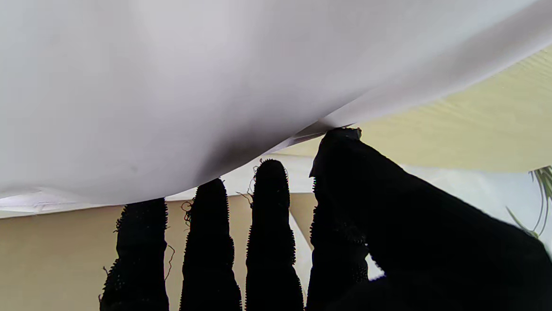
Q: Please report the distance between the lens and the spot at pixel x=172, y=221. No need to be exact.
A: 29 centimeters
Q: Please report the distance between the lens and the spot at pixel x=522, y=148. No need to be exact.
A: 51 centimeters
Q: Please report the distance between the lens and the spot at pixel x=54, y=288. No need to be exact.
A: 22 centimeters
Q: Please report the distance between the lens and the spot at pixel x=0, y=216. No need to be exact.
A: 22 centimeters
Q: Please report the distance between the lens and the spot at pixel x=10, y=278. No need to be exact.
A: 21 centimeters
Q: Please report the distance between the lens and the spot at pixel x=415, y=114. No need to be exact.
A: 31 centimeters
